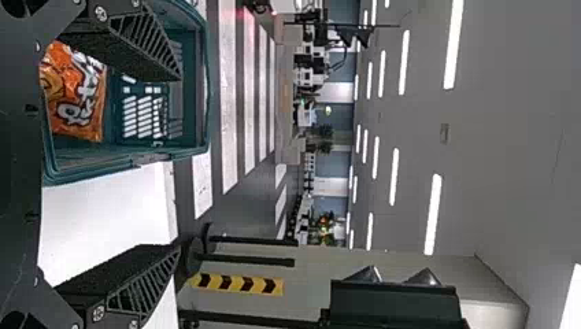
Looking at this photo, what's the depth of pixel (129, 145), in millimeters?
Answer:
485
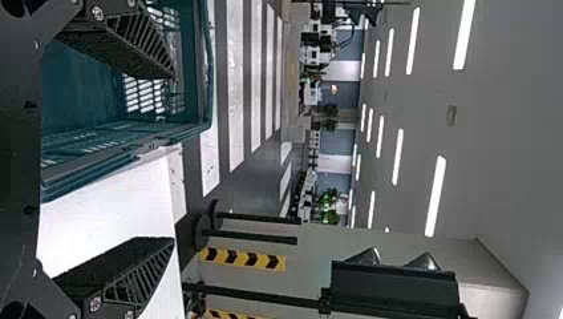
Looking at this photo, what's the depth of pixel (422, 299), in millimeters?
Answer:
1640
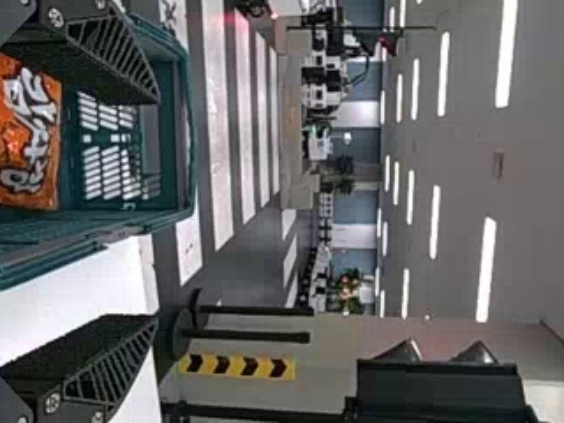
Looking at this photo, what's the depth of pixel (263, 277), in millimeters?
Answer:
5370
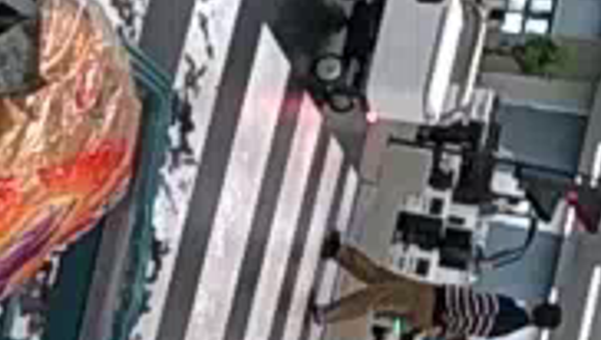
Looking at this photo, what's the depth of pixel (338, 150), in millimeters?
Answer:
5400
